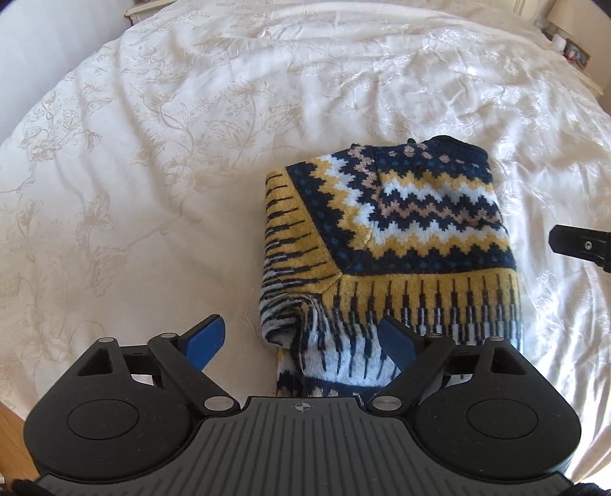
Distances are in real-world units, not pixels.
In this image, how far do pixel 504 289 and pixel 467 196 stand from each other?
86 millimetres

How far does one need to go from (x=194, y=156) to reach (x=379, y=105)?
227 mm

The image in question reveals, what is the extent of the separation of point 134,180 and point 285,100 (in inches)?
7.63

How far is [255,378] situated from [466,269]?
17.4cm

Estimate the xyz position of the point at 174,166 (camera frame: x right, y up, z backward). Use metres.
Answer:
(-0.133, 0.091, -0.264)

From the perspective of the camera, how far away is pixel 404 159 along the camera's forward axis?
23.2cm

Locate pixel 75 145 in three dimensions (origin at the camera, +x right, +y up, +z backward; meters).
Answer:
(-0.304, 0.146, -0.267)

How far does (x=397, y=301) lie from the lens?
18.4 cm

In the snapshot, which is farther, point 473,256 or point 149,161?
point 149,161

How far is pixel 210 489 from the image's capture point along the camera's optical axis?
3.6 cm

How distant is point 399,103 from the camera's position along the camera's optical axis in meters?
0.321

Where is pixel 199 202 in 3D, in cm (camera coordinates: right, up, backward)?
(-9.6, 4.8, -24.7)

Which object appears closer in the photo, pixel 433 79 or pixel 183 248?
pixel 183 248

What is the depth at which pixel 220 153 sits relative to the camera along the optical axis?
0.272 metres

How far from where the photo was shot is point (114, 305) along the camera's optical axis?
0.682 feet

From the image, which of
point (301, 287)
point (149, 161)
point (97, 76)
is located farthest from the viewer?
point (97, 76)

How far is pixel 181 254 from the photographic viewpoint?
0.227 meters

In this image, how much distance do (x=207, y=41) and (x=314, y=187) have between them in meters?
0.452

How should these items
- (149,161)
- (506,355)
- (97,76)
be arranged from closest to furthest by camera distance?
(506,355), (149,161), (97,76)

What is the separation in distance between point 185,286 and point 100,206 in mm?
136

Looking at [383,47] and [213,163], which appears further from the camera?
[383,47]

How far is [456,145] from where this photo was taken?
241 millimetres

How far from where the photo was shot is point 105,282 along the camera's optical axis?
212 millimetres
